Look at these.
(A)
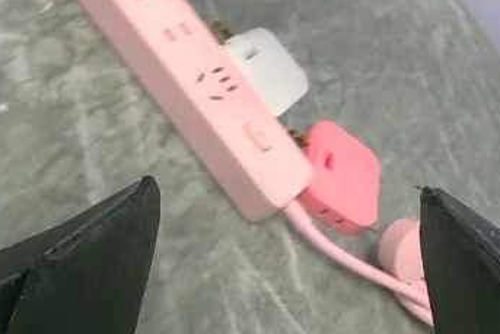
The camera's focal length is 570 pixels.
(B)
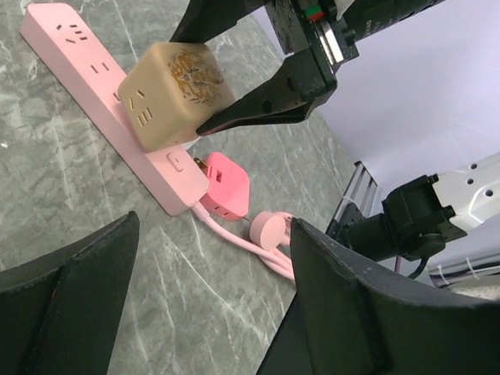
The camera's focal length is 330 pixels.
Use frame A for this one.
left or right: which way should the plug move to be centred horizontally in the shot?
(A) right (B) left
B
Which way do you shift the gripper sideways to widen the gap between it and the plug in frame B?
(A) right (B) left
A
